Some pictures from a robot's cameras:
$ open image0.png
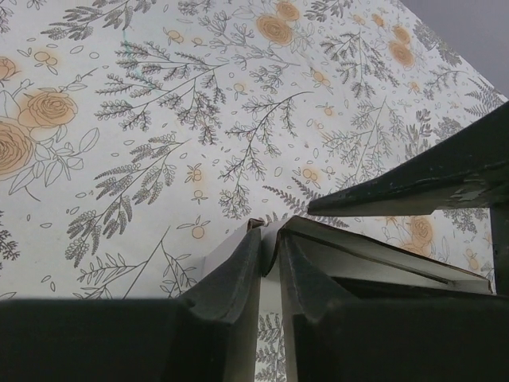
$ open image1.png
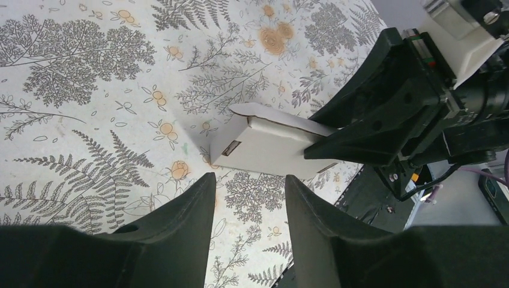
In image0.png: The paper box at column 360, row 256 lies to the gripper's right.
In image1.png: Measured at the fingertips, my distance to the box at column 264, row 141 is 8.9 centimeters.
